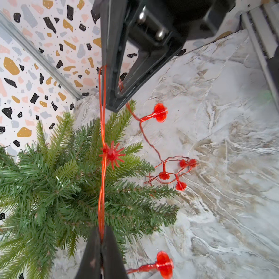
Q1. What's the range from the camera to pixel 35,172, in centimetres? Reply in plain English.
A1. From the lens, pixel 35,172 is about 17.7 cm away.

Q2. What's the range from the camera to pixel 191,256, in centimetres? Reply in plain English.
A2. From the lens, pixel 191,256 is about 35.8 cm away.

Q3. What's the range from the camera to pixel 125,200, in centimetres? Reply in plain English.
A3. From the lens, pixel 125,200 is about 22.4 cm away.

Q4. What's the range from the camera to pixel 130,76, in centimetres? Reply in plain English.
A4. From the lens, pixel 130,76 is about 15.5 cm away.

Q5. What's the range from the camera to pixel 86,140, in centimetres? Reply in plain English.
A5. From the lens, pixel 86,140 is about 27.2 cm away.

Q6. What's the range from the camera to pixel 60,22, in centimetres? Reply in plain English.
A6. From the lens, pixel 60,22 is about 57.3 cm away.

